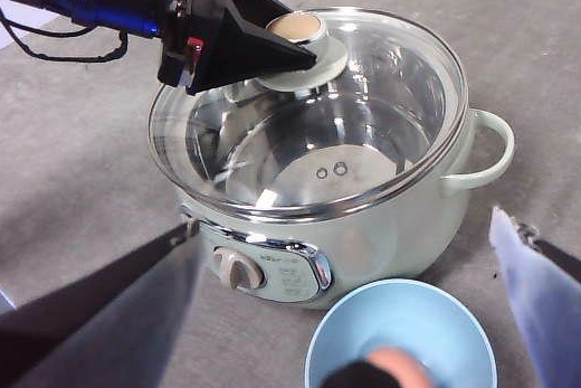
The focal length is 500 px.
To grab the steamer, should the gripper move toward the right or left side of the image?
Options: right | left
right
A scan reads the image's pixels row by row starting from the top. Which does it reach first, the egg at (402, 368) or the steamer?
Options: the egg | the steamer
the steamer
